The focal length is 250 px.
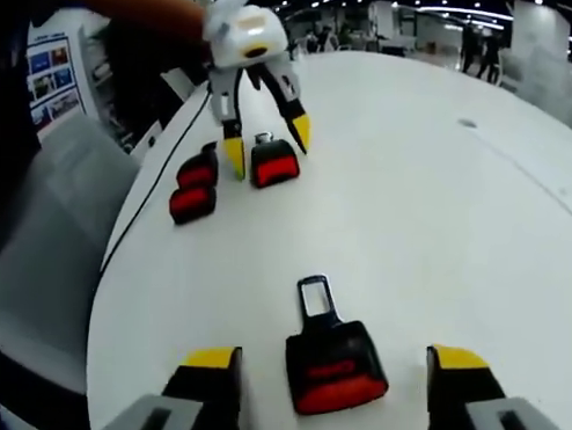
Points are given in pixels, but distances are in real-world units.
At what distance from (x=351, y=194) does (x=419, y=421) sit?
0.669 ft

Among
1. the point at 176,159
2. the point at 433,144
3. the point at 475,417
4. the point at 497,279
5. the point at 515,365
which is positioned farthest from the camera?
the point at 176,159

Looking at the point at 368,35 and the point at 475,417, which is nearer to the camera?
the point at 475,417

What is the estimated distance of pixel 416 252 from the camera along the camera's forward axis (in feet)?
0.56

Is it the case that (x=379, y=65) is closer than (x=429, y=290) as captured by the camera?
No

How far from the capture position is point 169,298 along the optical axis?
18.9cm

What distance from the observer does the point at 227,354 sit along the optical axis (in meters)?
0.09

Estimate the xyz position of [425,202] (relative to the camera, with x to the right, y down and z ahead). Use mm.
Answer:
(133, -15, 209)

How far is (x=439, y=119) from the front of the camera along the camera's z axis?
1.156ft

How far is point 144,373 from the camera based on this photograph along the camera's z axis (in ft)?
0.46

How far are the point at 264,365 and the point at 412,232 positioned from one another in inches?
6.11

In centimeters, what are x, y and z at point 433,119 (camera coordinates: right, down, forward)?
(25.1, -17.8, 35.4)

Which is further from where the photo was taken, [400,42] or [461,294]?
[400,42]

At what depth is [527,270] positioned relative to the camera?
125mm

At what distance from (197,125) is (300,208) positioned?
17.61 inches

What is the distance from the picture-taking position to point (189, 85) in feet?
3.95

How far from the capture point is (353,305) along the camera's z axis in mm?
151

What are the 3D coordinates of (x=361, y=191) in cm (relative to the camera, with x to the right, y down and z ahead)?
(7.5, -2.4, 23.7)

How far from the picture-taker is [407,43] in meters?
4.11

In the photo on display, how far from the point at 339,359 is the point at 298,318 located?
0.176 ft

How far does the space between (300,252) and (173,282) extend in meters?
0.12

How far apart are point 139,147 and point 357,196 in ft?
2.72

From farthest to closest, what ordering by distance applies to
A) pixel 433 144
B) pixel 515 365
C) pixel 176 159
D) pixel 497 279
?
1. pixel 176 159
2. pixel 433 144
3. pixel 497 279
4. pixel 515 365
